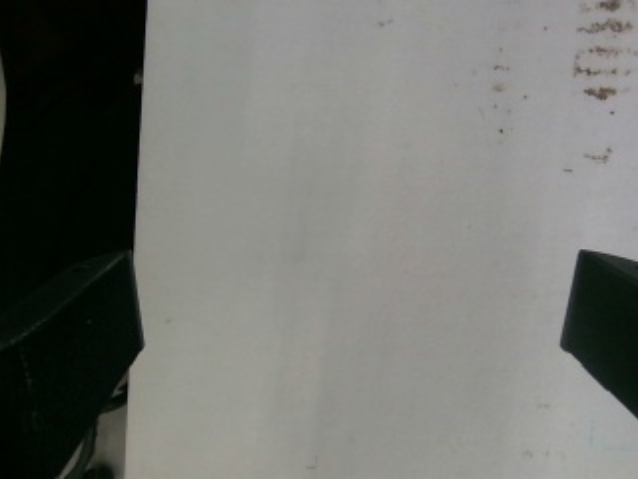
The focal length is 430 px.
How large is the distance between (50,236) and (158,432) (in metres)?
0.162

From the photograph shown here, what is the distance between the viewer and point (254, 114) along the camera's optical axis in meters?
0.221

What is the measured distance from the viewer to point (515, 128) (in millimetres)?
227

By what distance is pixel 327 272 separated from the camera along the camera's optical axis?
22.6 cm

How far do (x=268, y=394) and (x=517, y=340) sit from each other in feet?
0.442

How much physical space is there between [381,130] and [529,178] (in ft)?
0.267

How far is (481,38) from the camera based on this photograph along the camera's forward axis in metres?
0.224

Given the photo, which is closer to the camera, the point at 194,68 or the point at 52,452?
the point at 52,452

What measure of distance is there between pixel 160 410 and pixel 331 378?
91mm

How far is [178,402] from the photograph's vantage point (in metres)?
0.225

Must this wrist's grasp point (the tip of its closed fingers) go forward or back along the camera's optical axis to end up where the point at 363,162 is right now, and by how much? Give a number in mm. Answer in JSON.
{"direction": "forward", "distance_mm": 112}

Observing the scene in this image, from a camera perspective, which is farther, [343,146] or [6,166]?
[6,166]

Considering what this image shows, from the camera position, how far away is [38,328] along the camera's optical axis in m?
0.062

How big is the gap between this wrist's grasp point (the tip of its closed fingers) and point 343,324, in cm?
12.1

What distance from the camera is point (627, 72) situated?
0.747 ft

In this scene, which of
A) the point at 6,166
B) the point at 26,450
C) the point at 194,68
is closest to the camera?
the point at 26,450

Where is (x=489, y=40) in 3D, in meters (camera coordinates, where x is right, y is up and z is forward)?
(0.088, 0.102, 0.224)

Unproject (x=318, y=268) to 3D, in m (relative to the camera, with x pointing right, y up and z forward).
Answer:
(-0.001, -0.015, 0.225)

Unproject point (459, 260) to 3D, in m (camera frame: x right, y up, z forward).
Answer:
(0.074, -0.011, 0.228)

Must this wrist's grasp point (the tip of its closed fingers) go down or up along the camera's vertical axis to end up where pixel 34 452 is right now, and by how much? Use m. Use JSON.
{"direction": "down", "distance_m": 0.024}

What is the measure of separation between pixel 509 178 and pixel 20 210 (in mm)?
312

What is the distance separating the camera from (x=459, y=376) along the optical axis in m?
0.231

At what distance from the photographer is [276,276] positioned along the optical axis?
0.225m

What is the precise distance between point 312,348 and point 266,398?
0.117 feet

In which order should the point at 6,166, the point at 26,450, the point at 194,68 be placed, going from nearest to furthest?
the point at 26,450
the point at 194,68
the point at 6,166

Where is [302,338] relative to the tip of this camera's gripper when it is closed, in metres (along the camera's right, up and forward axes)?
(-0.015, -0.045, 0.114)

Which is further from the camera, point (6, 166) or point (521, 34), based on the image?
point (6, 166)
